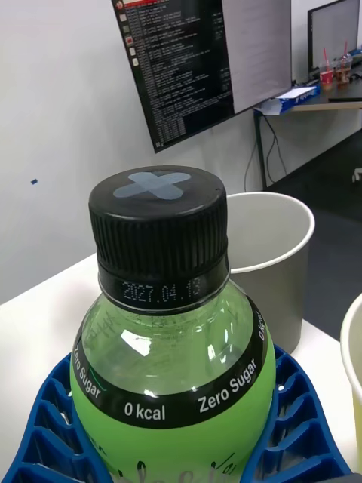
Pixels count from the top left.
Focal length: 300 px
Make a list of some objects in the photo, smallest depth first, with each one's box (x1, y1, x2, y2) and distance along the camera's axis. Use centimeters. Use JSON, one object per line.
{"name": "gray cup", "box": [228, 192, 315, 353], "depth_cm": 52.1}
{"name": "black computer monitor", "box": [112, 0, 291, 152], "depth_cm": 150.6}
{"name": "white paper sheet", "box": [277, 87, 314, 99], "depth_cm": 184.3}
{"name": "plastic cup with straw", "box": [336, 41, 352, 86], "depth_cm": 187.2}
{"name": "plastic cup with straw", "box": [320, 48, 334, 90], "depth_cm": 187.7}
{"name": "black computer monitor", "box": [308, 0, 360, 75], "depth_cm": 198.7}

